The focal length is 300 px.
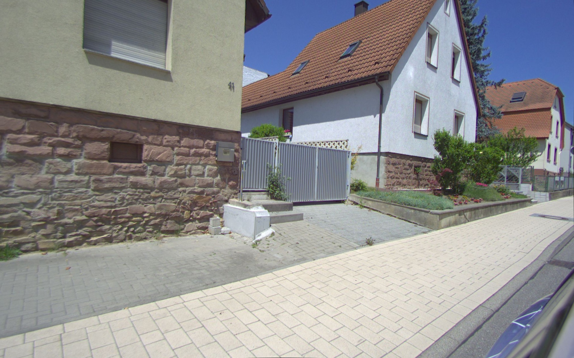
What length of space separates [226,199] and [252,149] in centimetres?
124

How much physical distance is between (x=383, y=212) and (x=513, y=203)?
6415 millimetres

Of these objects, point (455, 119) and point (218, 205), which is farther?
point (455, 119)

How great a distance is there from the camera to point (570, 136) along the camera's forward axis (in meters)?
38.4

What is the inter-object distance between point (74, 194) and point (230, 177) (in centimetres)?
268

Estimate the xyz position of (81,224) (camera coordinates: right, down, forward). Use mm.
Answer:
(-3125, 734, 4601)

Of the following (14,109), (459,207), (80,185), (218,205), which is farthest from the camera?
(459,207)

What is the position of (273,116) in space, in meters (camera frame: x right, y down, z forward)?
(-0.52, -2.93, 15.14)

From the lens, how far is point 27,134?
4.10m

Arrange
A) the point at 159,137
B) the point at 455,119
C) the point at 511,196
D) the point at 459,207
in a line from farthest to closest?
the point at 455,119 → the point at 511,196 → the point at 459,207 → the point at 159,137

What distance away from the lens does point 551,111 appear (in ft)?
91.1

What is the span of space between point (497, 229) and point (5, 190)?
9450 millimetres

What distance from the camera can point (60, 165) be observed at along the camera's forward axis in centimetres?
436

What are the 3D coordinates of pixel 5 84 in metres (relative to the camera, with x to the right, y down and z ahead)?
(-3.64, -1.15, 3.89)

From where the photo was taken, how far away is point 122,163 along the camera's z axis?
16.0ft

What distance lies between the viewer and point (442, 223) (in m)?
7.00

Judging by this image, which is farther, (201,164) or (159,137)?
(201,164)

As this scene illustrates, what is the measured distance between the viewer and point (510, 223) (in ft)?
26.6

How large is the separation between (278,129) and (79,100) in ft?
30.9

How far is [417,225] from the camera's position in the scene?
7.03m

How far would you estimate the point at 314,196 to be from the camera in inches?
314

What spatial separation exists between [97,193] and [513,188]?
16.5 meters

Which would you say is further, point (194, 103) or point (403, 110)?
point (403, 110)
